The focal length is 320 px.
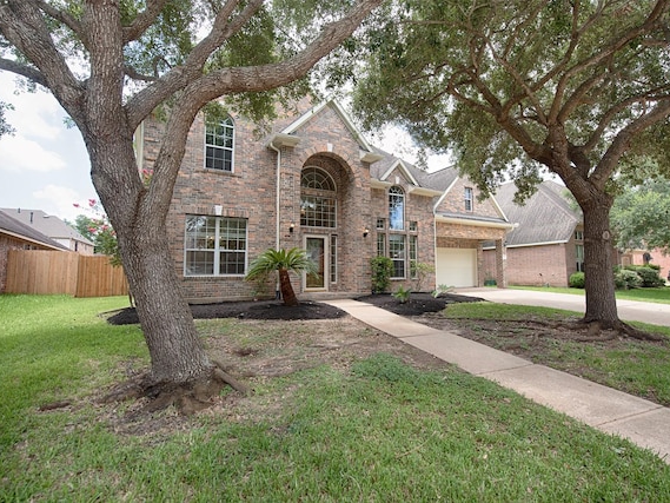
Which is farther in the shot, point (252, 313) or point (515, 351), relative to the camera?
point (252, 313)

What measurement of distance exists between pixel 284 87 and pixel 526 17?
506 cm

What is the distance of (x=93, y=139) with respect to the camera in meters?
3.16

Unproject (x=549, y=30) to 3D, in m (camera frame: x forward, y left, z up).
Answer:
(6.03, -4.09, 4.21)

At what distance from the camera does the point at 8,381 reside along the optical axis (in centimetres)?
373

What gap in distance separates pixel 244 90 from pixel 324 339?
3908 mm

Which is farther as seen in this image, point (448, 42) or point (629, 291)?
point (629, 291)

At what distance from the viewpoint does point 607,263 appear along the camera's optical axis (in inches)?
241

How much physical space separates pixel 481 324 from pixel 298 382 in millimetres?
4768

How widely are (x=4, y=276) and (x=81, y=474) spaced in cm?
1710

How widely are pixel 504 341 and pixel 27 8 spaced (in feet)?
24.3

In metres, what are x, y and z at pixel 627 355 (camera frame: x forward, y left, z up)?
(4.66, -4.33, -1.53)

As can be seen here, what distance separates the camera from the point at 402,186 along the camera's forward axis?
13756 millimetres

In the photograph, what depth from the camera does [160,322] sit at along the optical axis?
3.22 m

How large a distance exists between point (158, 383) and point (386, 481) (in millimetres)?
2403

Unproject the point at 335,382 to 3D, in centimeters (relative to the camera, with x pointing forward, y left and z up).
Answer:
(352, -1, -142)

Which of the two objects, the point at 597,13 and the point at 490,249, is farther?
the point at 490,249

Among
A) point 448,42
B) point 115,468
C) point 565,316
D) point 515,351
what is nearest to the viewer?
point 115,468

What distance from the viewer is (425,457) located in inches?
85.8

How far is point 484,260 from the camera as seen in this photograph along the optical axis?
21.7 metres

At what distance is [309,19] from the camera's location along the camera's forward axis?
631 centimetres

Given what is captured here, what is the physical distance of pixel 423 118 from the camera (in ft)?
28.3

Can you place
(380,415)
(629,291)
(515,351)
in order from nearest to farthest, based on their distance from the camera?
(380,415) → (515,351) → (629,291)
